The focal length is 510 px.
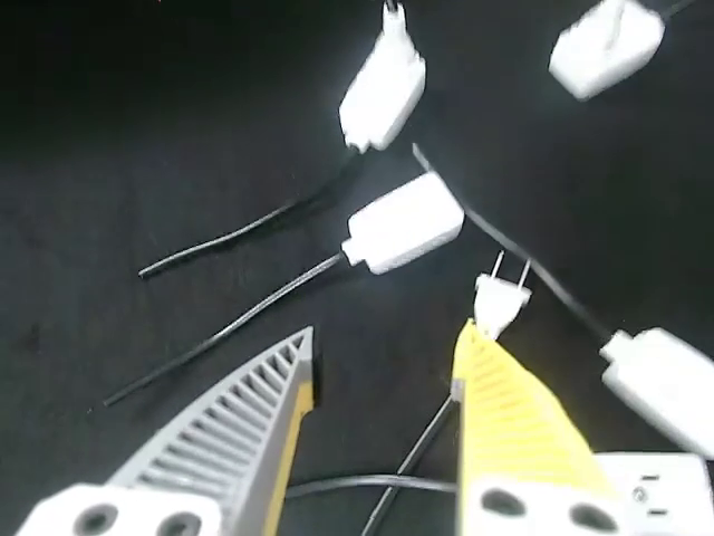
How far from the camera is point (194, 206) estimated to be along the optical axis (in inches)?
10.59

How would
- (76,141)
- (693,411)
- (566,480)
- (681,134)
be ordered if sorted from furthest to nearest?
(76,141), (681,134), (693,411), (566,480)

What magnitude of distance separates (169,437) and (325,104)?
8.96 inches

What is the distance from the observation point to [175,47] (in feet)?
1.00

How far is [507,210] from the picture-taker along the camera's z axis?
0.824 ft

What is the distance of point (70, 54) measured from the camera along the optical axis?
312 millimetres

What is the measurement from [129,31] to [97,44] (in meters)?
0.02

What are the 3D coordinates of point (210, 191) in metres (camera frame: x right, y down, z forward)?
(-0.072, -0.037, 0.271)

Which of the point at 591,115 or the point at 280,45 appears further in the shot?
the point at 280,45

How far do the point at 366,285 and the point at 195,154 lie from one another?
0.12 meters

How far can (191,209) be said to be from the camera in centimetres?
26.8

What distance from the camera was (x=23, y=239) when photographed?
274 millimetres

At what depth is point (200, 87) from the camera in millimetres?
294

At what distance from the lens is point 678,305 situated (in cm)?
22.9

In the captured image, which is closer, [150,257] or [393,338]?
[393,338]

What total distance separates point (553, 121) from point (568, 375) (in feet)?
0.43

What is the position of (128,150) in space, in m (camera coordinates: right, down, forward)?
(-0.121, -0.062, 0.285)
